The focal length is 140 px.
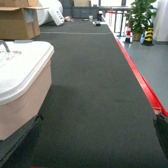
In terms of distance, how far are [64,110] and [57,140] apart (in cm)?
10.7

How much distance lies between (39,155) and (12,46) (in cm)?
34.3

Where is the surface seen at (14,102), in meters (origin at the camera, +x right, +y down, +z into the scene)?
(-0.135, 0.036, 0.270)

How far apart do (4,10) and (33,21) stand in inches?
11.10

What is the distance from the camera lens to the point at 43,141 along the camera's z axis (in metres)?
0.343

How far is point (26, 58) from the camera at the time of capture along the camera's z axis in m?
0.375

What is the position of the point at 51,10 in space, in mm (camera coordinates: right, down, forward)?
(-422, -978, 1870)

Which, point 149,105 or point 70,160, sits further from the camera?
point 149,105

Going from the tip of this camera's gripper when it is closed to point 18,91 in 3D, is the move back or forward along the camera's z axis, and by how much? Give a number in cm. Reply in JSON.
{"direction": "forward", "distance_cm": 16.0}

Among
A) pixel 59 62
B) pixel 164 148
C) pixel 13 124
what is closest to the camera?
pixel 164 148

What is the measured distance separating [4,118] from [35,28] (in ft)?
4.118

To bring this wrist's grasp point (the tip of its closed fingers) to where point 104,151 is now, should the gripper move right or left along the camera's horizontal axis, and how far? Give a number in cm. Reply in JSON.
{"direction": "right", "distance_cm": 3.8}

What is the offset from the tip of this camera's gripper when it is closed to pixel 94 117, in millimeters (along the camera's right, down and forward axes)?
(20, 73, 309)

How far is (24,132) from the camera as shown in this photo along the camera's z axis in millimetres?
81

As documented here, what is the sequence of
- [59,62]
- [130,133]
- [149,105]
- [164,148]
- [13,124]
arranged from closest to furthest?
[164,148]
[13,124]
[130,133]
[149,105]
[59,62]

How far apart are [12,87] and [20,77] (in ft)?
0.129

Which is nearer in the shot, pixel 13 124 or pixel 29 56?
pixel 13 124

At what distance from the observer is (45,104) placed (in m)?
0.461

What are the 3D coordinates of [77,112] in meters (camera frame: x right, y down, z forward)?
(-0.019, 0.087, 0.427)

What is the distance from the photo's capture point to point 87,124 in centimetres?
38.6

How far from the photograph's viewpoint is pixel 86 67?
731 mm

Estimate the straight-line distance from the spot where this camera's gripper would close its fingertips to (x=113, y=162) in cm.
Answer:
25.3

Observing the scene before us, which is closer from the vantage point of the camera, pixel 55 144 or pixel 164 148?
pixel 164 148

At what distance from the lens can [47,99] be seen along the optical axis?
0.482 metres

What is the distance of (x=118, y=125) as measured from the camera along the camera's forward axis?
0.382m

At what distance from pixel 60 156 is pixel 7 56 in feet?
0.977

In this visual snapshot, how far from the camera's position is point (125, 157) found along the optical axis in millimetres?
308
